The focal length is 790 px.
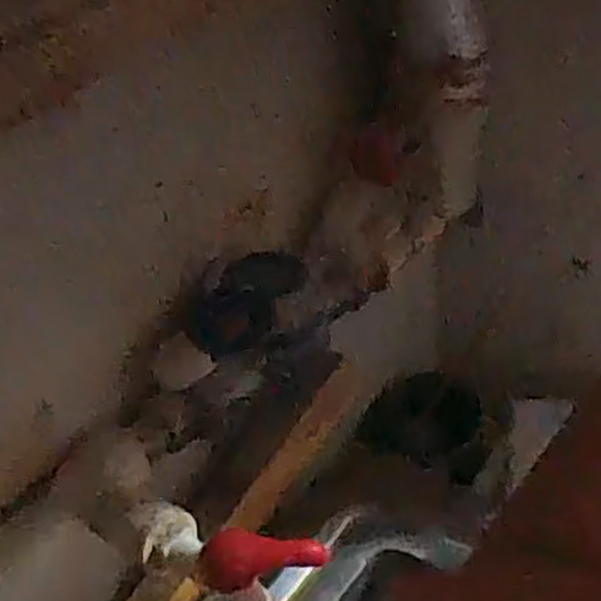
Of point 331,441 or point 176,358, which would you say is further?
point 331,441

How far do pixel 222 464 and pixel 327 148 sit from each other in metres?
0.24

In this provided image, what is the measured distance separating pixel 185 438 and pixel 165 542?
0.13 metres

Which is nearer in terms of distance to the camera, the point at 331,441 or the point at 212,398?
the point at 212,398

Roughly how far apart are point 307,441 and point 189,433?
0.326ft

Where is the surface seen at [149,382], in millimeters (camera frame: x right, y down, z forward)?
(-100, 55, 531)

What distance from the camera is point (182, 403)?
1.778 ft

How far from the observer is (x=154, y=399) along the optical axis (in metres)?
0.53

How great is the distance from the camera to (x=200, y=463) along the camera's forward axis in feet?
1.84

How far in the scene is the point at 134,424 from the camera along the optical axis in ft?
1.75

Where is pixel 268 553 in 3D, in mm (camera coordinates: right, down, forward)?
(-16, 125, 389)

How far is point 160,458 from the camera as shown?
1.788 ft

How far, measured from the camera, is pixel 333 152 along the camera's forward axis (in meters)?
0.54

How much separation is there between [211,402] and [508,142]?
0.28 meters

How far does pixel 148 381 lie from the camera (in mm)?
531

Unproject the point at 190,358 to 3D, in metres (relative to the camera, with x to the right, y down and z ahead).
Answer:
(-0.074, 0.039, 0.538)

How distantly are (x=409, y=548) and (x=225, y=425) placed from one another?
0.16m

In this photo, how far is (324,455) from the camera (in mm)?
610

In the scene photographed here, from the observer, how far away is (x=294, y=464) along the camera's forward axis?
60.0 centimetres

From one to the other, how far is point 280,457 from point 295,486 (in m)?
0.03
